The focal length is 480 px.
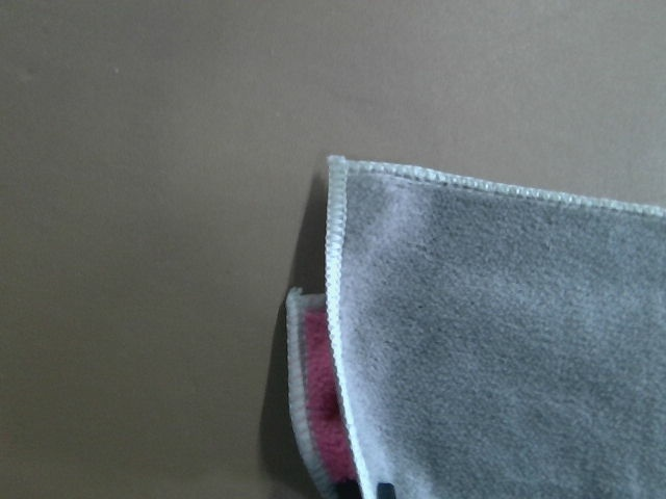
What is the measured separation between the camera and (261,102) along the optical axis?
17.4 centimetres

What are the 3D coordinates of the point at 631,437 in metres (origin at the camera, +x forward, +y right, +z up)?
(0.174, 0.108, -0.067)

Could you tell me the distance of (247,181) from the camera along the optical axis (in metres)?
0.171

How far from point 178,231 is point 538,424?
143mm

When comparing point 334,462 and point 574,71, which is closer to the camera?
point 334,462

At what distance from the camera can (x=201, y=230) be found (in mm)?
167

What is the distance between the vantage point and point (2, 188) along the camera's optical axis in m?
0.160

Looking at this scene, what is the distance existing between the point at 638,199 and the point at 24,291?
0.224 meters

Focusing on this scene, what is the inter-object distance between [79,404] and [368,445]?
0.095 m

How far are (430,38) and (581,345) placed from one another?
0.418ft

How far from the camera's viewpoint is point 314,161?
17.4 centimetres

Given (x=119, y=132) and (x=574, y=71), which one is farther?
(x=574, y=71)

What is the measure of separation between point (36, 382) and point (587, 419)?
0.188 metres

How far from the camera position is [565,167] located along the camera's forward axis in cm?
18.6

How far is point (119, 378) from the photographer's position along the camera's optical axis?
0.159 metres

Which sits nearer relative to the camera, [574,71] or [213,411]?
[213,411]

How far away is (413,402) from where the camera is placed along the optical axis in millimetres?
166

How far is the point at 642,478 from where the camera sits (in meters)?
0.173

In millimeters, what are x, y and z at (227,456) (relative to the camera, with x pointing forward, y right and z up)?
(161, -35, -68)

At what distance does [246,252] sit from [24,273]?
0.072 metres

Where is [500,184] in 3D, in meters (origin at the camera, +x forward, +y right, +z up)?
(0.180, 0.062, 0.025)
